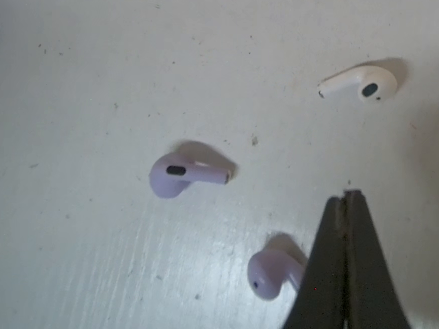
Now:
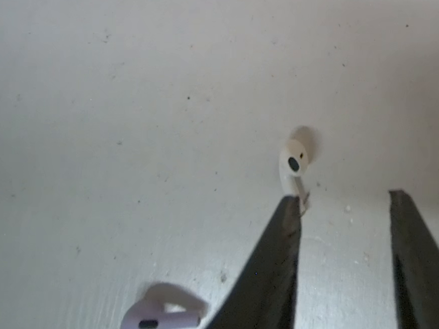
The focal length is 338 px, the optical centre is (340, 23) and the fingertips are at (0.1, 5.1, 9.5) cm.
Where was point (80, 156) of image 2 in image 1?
[121, 18]
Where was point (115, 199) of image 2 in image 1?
[151, 60]
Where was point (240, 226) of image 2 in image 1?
[274, 90]
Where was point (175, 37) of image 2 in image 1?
out of view
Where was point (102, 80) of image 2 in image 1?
out of view
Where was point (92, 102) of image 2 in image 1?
out of view
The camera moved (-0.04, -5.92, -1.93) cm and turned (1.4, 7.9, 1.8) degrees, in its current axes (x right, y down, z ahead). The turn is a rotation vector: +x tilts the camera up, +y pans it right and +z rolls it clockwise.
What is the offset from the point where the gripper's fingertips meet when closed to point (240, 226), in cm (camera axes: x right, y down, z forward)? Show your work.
Same point in image 1: (274, 90)
Lens distortion: small, but non-square pixels can throw off triangulation
Depth ≈ 16.3 cm
Right of the camera ≈ -4.8 cm
Down from the camera ≈ 9.1 cm
Offset = (right, down, depth) - fingertips = (-4.8, 9.1, 16.3) - (0.1, 5.1, 9.5) = (-4.9, 4.0, 6.8) cm
Between the fingers? no
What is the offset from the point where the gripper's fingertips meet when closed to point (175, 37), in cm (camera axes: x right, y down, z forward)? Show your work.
Same point in image 1: out of view, so can't triangulate
Depth ≈ 18.9 cm
Right of the camera = (x - centre x) · depth / focal length = (175 - 340) · 18.9 / 338 = -9.2 cm
Down from the camera = (y - centre y) · depth / focal length = (37 - 23) · 18.9 / 338 = 0.8 cm
Offset = (right, down, depth) - fingertips = (-9.2, 0.8, 18.9) - (0.1, 5.1, 9.5) = (-9.3, -4.3, 9.4) cm
Between the fingers? no
